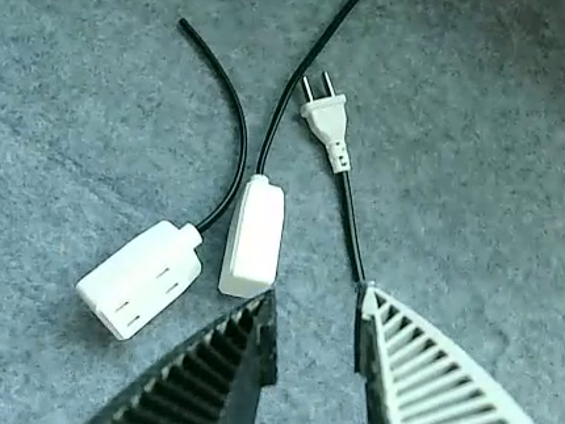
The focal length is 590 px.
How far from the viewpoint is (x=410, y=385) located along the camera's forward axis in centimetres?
9.7

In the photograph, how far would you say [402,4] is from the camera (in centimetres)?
34.1

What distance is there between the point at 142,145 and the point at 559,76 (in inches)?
9.82

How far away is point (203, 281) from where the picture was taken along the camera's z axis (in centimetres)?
28.7

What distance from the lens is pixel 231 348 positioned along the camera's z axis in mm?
113

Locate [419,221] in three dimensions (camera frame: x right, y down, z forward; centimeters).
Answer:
(7.5, 0.5, 31.8)

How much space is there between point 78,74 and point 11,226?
0.079 meters

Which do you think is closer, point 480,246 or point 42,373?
point 42,373

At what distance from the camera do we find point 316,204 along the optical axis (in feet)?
1.007

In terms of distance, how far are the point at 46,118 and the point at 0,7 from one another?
5.8 cm

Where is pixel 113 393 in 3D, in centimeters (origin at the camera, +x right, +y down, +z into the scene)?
(-7.6, 8.2, 27.0)

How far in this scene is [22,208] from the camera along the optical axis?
277mm

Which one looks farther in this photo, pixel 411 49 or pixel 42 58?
pixel 411 49

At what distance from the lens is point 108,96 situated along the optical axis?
294mm

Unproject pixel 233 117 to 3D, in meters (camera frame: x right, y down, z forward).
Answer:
(-0.025, -0.048, 0.306)

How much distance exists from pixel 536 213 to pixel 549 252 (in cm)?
2.4

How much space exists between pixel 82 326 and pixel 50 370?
2.3 cm

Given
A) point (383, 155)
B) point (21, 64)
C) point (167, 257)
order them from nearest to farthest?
point (167, 257) → point (21, 64) → point (383, 155)

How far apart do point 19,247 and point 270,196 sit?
4.50 inches

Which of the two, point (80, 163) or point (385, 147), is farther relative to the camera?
point (385, 147)

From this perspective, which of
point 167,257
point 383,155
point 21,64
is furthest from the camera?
point 383,155

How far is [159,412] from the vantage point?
94 millimetres

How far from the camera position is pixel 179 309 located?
11.12 inches
